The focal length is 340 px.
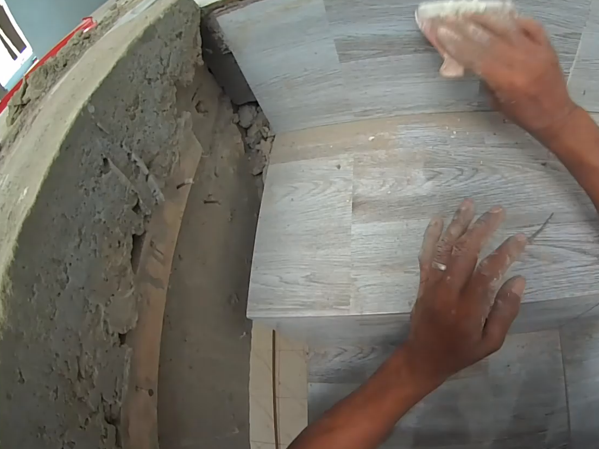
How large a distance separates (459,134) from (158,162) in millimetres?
338

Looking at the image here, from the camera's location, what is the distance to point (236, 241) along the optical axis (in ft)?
1.475

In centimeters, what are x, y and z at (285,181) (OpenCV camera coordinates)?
(-1.9, -5.4, 42.7)

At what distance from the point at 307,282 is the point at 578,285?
282 millimetres

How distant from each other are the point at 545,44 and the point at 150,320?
0.391 m

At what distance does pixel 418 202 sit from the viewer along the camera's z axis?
1.133ft

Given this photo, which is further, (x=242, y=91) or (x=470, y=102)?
(x=242, y=91)

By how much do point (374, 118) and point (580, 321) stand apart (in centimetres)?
44.4

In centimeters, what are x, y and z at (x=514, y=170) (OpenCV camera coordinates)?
(24.1, -6.7, 32.1)

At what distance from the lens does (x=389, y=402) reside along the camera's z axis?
262mm

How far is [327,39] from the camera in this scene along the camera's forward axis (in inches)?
12.96

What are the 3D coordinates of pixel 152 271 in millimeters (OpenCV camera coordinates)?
(-124, 35, 256)

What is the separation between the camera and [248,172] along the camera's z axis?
49.5 cm

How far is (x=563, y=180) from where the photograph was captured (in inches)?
11.55

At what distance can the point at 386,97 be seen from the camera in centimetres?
39.4

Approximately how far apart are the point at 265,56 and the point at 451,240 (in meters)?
0.290

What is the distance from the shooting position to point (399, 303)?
30.1cm

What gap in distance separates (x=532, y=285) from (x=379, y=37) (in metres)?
0.306

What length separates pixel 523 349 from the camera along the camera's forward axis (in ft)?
1.267
